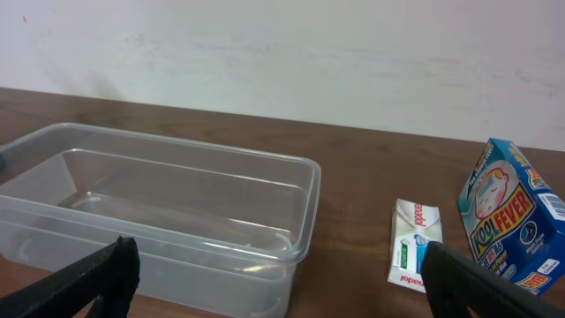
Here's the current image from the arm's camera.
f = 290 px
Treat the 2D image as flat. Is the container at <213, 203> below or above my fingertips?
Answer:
Above.
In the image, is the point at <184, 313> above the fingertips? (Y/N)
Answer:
N.
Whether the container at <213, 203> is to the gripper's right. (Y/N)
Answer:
N.
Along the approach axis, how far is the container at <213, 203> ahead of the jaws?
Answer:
22.1 cm.
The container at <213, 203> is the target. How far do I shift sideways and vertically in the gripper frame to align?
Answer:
8.2 cm to the left; 12.4 cm down.
